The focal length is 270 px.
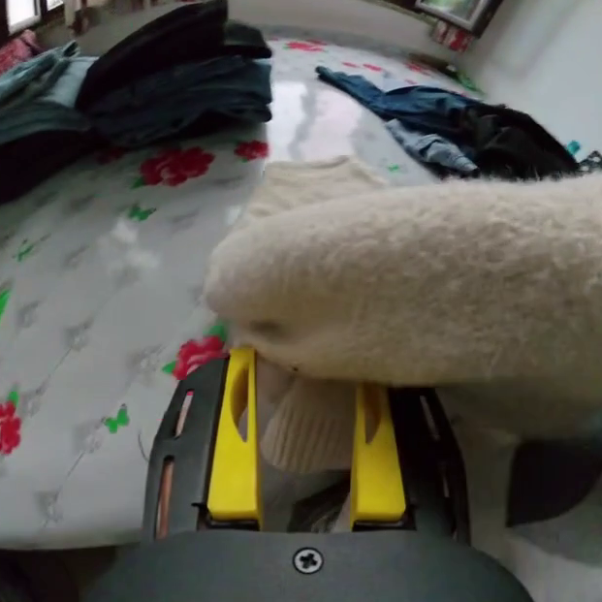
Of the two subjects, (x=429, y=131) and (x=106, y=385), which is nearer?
(x=106, y=385)

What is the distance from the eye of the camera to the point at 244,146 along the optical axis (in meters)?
0.54

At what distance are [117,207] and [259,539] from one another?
1.794 ft

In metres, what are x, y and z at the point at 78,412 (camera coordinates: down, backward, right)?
(0.129, -0.264, -0.293)

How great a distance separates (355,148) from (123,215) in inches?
20.38

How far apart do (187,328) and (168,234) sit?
0.17m

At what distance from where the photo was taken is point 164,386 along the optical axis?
11.85 inches

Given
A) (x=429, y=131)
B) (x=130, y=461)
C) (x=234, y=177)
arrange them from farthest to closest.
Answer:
1. (x=429, y=131)
2. (x=234, y=177)
3. (x=130, y=461)

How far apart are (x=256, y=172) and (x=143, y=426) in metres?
0.47

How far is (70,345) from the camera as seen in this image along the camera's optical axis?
11.90 inches

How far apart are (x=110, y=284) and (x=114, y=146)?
1.338 ft

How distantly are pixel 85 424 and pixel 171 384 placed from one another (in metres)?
0.13

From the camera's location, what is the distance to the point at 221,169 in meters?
0.50

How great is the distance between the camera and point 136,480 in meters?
0.24

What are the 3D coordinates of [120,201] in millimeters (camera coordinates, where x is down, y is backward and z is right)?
(-195, -431, -330)

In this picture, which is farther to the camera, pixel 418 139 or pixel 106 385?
pixel 418 139

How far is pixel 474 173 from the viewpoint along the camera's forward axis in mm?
566

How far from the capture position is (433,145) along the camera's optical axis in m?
0.62

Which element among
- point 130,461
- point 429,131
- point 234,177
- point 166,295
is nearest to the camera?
point 130,461

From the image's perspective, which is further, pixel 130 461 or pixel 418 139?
pixel 418 139

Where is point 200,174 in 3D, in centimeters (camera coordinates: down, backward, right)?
(-24.8, -48.4, -19.2)

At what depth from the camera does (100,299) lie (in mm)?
340

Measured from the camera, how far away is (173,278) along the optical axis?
1.219 ft
